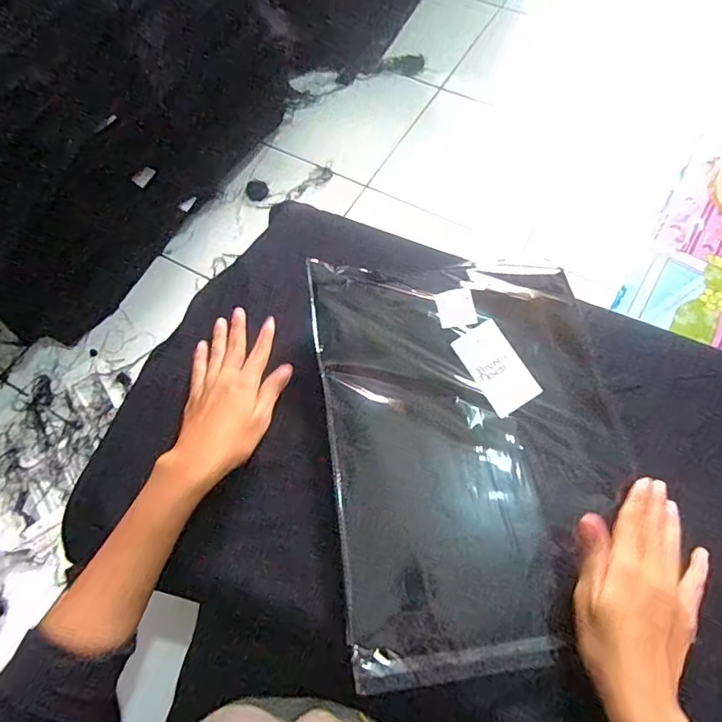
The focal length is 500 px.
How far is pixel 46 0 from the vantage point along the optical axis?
1.611ft

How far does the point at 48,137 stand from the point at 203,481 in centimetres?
46.8

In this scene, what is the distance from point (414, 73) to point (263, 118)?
1.220 feet

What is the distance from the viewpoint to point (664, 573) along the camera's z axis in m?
0.377

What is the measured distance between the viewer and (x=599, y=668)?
341mm

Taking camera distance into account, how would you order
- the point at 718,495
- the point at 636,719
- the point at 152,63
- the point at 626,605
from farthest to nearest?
the point at 152,63 > the point at 718,495 > the point at 626,605 > the point at 636,719

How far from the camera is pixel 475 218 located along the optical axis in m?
0.888

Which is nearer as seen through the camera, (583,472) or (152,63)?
(583,472)

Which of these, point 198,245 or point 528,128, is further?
point 528,128

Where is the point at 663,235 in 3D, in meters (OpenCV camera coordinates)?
(0.513, -0.213, 0.853)

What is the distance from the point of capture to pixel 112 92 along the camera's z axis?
1.971ft

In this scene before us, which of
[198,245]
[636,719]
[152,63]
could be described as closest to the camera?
[636,719]

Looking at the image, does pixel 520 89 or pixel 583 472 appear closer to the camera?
pixel 583 472

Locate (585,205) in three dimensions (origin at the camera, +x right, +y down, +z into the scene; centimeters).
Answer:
(40.2, -27.8, 89.9)

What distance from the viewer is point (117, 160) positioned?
2.214ft

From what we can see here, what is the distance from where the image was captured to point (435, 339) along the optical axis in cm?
46.3

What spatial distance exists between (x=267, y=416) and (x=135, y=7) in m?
0.490

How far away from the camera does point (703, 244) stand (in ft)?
2.755

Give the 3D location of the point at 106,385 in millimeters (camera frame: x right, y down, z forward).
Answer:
(-382, 36, 755)

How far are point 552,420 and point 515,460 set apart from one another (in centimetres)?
5.4

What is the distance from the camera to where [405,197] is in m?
0.915

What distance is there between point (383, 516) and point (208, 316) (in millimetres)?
269

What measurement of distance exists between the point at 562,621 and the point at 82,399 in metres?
0.684
